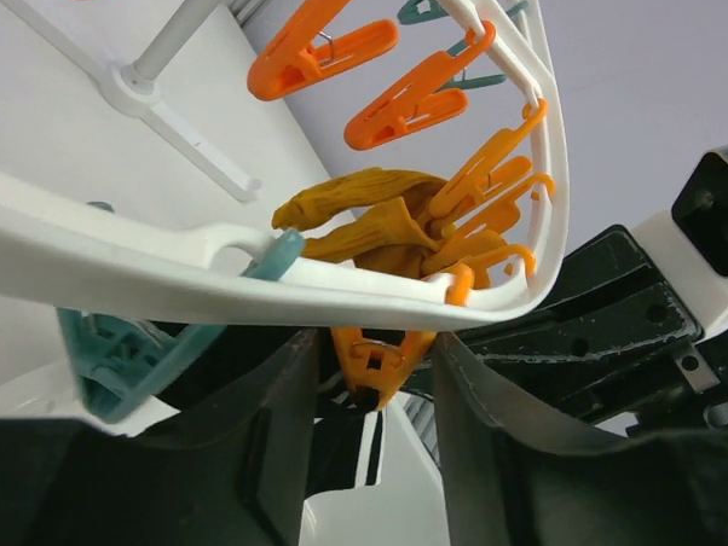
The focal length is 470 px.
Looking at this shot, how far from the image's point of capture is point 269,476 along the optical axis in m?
0.080

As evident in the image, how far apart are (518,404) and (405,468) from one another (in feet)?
1.297

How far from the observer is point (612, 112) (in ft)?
2.092

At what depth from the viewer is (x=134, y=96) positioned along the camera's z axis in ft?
1.666

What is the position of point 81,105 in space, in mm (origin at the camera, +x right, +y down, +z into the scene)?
(-286, -169, 478)

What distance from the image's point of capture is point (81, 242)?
71 mm

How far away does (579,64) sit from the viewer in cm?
63.8

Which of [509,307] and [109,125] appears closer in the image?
[509,307]

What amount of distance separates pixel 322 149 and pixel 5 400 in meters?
0.704

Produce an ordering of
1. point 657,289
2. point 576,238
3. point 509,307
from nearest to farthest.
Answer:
point 509,307, point 657,289, point 576,238

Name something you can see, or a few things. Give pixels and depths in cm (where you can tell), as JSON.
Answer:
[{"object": "clothespin", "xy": [381, 356], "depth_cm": 15.6}, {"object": "hanger", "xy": [157, 272]}]

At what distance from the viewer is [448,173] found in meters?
0.770

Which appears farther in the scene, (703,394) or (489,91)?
(489,91)

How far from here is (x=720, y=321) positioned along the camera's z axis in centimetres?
18.8

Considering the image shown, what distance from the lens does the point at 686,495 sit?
3.1 centimetres

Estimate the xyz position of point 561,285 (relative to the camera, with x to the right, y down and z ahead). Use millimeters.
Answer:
(87, 6, 205)

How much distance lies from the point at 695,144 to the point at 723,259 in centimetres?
53.3
